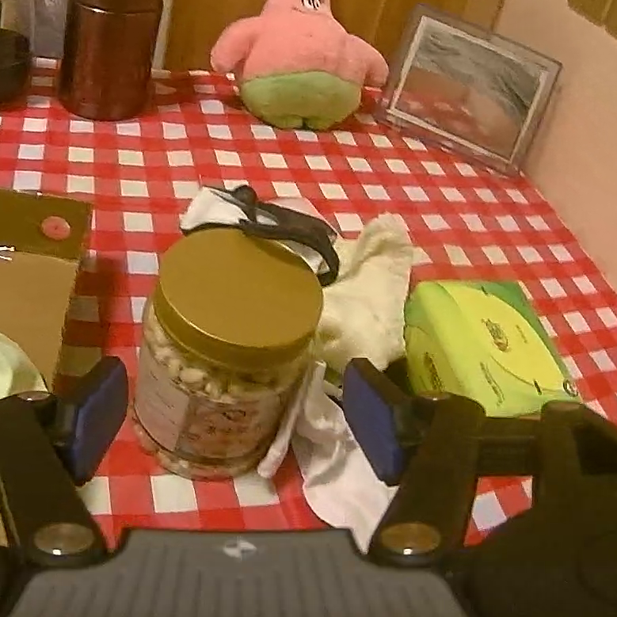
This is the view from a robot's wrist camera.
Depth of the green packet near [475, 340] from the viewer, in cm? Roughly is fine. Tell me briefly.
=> The estimated depth of the green packet near [475, 340] from the camera is 38 cm.
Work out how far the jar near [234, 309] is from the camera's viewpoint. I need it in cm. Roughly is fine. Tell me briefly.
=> Looking through the camera, the jar near [234, 309] is about 30 cm away.
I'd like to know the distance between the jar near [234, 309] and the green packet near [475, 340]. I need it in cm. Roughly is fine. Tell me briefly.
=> The Euclidean distance from the jar near [234, 309] to the green packet near [475, 340] measures 19 cm.
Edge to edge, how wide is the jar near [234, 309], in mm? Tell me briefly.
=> The real-world width of the jar near [234, 309] is close to 91 mm.
